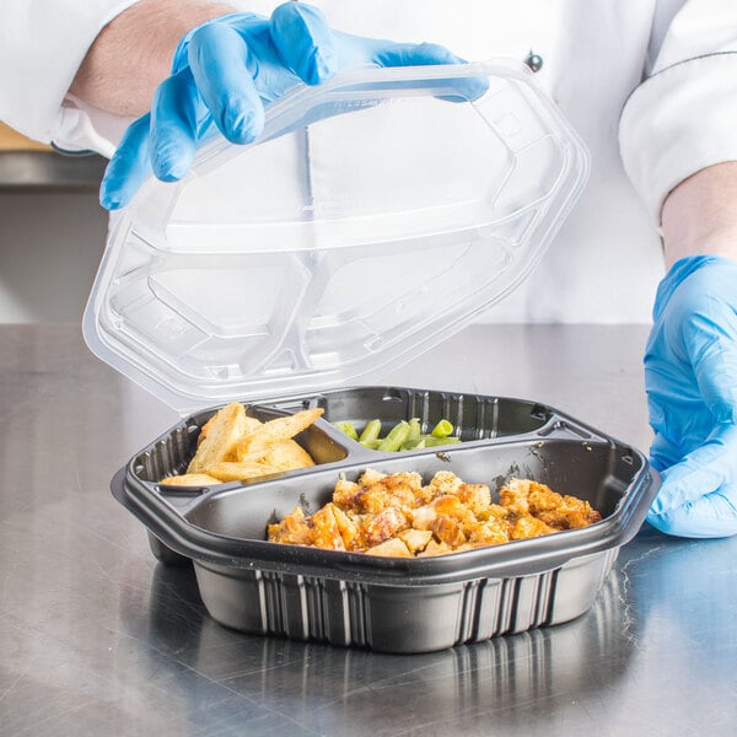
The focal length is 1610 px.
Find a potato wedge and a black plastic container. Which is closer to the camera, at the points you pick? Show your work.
Potato wedge: pixel (274, 434), depth ≈ 79.9 cm
Black plastic container: pixel (396, 582), depth ≈ 64.2 cm
Comparison: 64.2 < 79.9
Closer to the camera: black plastic container
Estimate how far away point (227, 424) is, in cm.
80.4
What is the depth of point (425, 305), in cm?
91.6
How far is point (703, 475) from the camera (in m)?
0.793
